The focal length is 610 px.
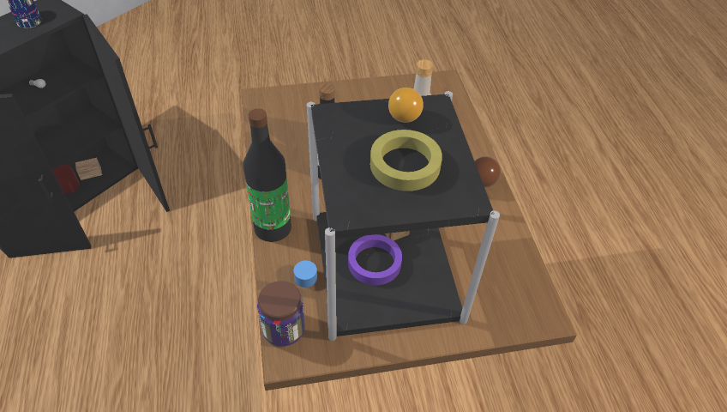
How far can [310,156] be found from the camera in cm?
111.8

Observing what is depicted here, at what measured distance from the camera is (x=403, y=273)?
115.8 centimetres

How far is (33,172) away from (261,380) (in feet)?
3.254

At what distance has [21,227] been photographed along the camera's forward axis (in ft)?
7.009

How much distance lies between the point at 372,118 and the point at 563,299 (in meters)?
1.461

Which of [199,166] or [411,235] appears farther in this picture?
[199,166]

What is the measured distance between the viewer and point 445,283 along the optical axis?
1.145 meters

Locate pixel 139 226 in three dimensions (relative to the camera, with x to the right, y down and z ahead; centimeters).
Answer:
(-87.0, 7.8, 236.1)

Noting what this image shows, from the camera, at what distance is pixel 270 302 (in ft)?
3.319

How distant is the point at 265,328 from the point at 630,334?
5.093ft

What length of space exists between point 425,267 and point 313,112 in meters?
0.372

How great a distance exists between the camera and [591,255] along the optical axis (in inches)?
91.68

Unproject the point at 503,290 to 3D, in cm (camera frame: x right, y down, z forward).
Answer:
(26.7, 16.1, 115.9)

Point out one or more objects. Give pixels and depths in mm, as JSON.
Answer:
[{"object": "bottle", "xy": [267, 182], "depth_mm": 1088}, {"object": "jar", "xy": [281, 313], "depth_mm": 998}]

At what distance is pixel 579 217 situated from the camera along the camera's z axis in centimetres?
245.1

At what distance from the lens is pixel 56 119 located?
7.695ft

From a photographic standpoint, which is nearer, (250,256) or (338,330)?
(338,330)

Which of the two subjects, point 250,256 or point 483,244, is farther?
point 250,256
